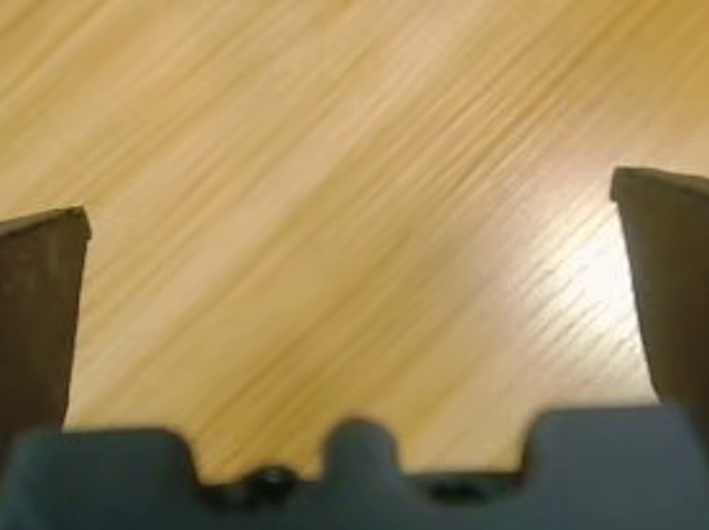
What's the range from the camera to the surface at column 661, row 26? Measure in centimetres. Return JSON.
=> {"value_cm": 25.1}
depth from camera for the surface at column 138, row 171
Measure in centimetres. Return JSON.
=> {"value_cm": 23.9}
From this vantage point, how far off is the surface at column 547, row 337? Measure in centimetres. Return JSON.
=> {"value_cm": 23.0}
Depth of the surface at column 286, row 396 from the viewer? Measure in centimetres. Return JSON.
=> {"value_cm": 22.6}
